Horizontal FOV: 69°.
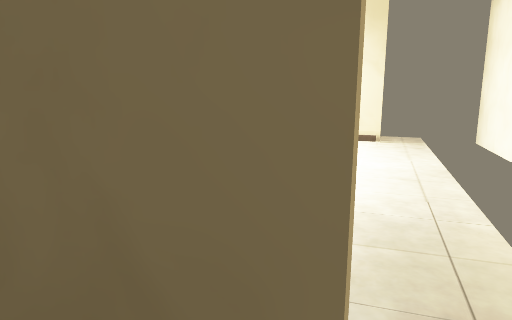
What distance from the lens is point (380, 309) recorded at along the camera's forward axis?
3.499 feet

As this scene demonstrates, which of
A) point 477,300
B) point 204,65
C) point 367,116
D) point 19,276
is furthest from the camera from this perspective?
point 367,116

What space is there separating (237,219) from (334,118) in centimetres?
17.3

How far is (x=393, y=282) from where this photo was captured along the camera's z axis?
1221 millimetres

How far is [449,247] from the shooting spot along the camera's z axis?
1507 millimetres

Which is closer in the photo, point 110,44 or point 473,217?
point 110,44

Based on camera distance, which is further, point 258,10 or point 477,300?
point 477,300

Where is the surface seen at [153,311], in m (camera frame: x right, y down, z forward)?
(-0.147, 0.217, 0.538)

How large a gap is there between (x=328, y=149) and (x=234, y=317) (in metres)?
0.257

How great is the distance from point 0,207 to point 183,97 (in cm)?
38.2

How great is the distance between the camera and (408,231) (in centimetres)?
168.0

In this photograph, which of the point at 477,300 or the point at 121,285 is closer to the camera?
the point at 121,285

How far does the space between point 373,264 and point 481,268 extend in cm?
37.4

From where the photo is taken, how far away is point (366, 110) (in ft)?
16.111

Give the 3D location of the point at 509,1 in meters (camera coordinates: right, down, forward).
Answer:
(2.590, -1.619, 3.840)

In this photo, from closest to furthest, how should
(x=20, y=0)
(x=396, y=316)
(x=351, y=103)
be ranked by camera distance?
(x=351, y=103)
(x=20, y=0)
(x=396, y=316)

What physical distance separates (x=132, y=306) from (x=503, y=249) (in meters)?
1.504

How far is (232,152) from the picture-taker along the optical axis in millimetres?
459

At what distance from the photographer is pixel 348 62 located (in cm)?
39.9

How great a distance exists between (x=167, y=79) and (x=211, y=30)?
3.28 inches

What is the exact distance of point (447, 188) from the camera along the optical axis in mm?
2465

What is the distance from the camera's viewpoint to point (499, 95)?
13.001ft

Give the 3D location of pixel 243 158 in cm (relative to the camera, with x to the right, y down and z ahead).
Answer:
(-1.5, -0.2, 45.5)
